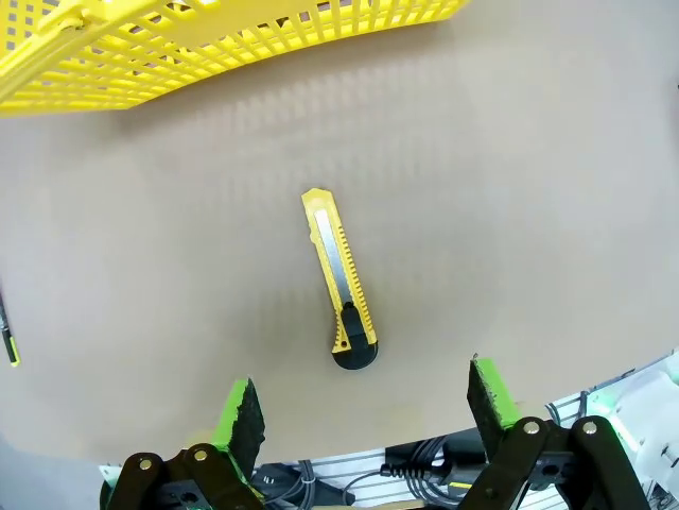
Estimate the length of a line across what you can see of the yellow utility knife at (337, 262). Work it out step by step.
Real size ≈ 14.1 cm
Endpoints: (324, 190), (358, 368)
Size in the image = √((358 − 324)² + (368 − 190)²) = 181 px
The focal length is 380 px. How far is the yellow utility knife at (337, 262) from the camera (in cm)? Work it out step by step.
Distance from the camera = focal length × real size / size in the image = 380 × 14.1 / 181 = 29.6 cm
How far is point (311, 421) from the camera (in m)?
0.323
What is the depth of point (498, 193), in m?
0.277
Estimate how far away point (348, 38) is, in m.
0.260
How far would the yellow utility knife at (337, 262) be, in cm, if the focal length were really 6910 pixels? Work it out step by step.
Distance from the camera = focal length × real size / size in the image = 6910 × 14.1 / 181 = 538.3 cm
